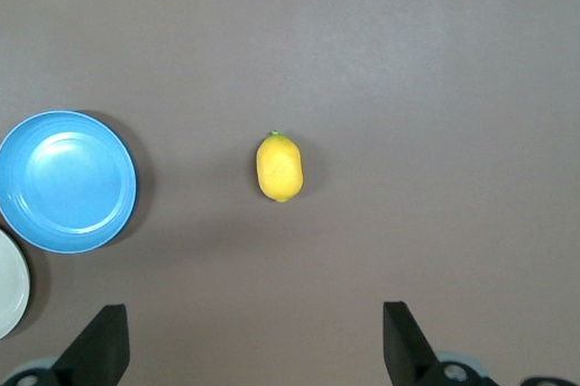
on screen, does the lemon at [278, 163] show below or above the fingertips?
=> above
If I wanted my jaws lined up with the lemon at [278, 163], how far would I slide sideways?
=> right by 0.2 inches
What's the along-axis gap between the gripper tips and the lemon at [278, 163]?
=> 15.4 inches
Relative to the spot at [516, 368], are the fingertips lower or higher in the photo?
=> higher
